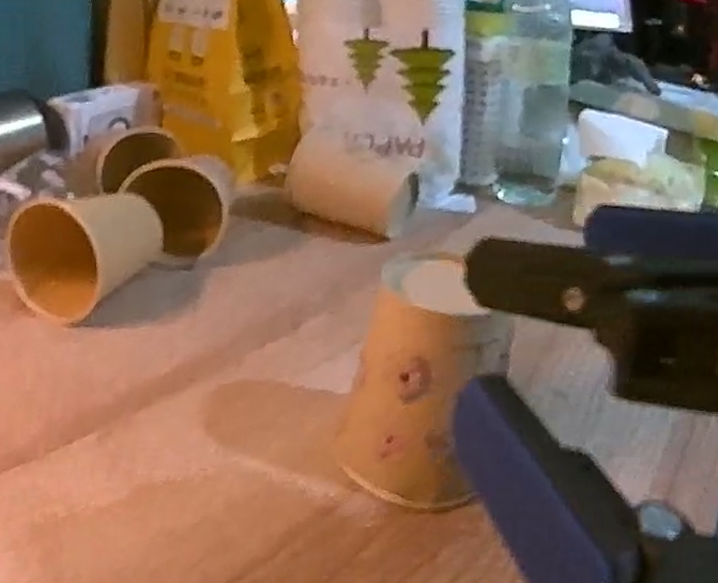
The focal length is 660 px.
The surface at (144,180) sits 15.8 inches from the camera.
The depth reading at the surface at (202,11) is 21.0 inches.
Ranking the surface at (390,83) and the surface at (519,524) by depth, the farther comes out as the surface at (390,83).
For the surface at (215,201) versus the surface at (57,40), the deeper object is the surface at (57,40).
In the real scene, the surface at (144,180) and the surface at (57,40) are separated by 9.5 inches, point to point.
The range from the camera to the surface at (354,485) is 10.3 inches.
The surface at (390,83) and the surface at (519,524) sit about 18.4 inches from each other.
